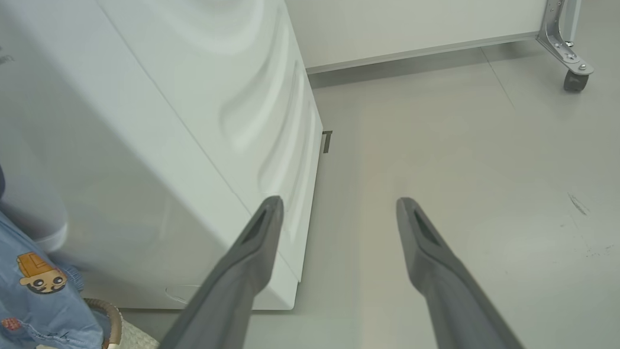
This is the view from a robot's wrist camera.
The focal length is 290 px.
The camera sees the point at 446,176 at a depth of 536 mm.
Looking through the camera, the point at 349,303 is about 429 mm away.
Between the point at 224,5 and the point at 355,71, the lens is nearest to the point at 224,5.
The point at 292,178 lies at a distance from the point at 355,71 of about 557 mm.
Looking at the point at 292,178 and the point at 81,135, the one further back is the point at 292,178.
